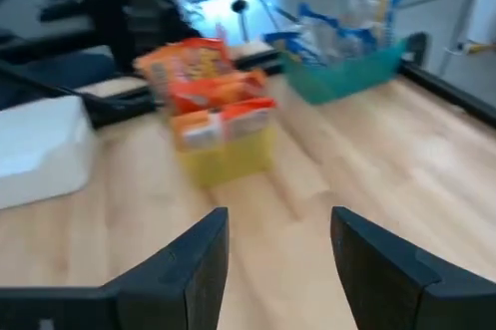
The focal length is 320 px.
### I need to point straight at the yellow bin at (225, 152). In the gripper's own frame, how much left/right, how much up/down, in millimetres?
left by 45 / down by 69

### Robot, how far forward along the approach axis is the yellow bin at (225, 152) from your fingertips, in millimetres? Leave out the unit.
276

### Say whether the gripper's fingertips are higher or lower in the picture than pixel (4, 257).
higher

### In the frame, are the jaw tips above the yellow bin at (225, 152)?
no

